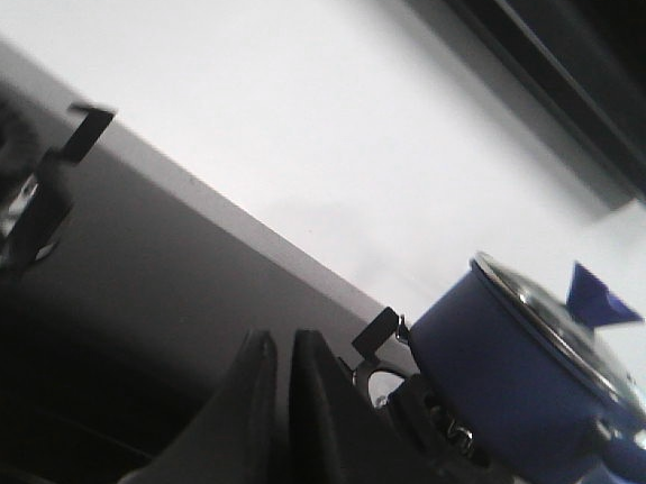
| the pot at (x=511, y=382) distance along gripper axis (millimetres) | 197 |
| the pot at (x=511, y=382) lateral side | right |
